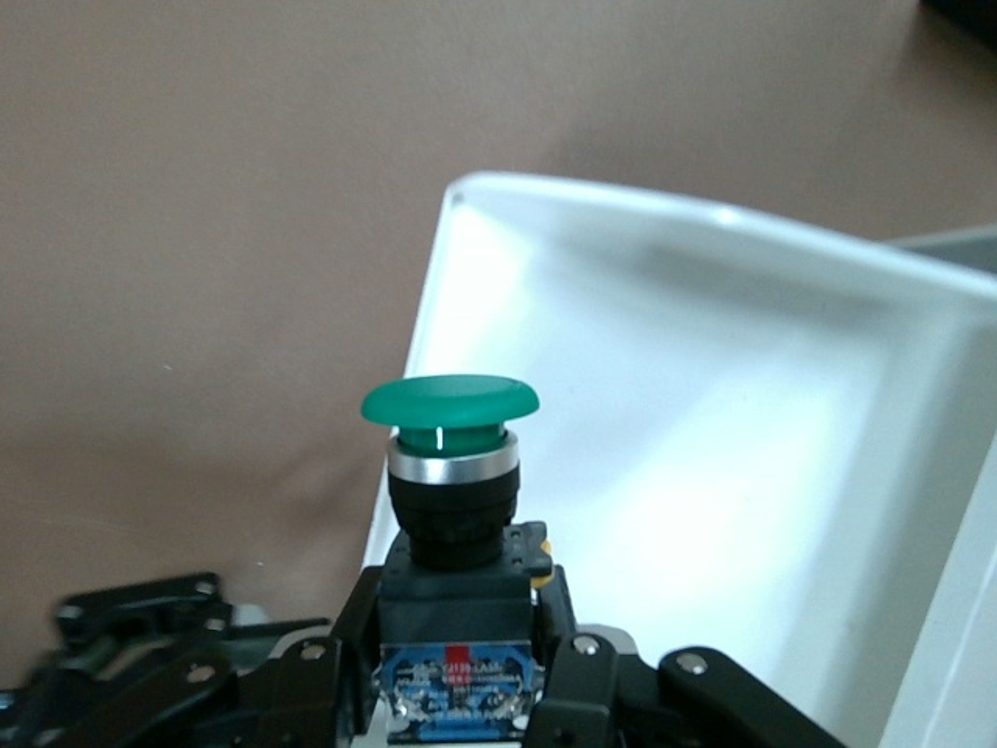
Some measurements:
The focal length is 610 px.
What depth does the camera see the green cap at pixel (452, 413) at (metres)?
The green cap at pixel (452, 413) sits about 0.125 m away.
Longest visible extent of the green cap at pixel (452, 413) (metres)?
My estimate is 0.035 m.
